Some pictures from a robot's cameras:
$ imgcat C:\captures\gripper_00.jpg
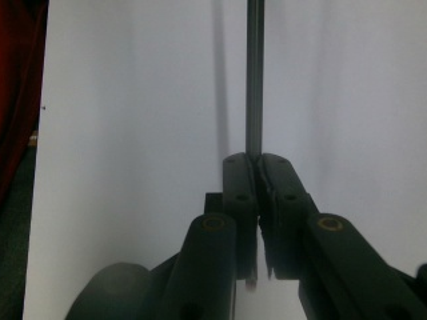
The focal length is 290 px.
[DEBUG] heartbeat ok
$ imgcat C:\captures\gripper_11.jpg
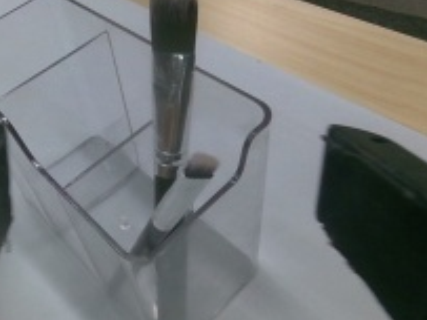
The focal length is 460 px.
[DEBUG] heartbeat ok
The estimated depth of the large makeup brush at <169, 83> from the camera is 16 centimeters.
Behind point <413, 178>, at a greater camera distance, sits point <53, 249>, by 15 centimeters.
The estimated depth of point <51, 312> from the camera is 21 centimeters.
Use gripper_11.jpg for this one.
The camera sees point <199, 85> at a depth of 16 centimeters.
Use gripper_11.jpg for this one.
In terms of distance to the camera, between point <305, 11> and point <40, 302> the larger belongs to point <305, 11>.
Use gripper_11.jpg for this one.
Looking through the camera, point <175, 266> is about 15 centimeters away.
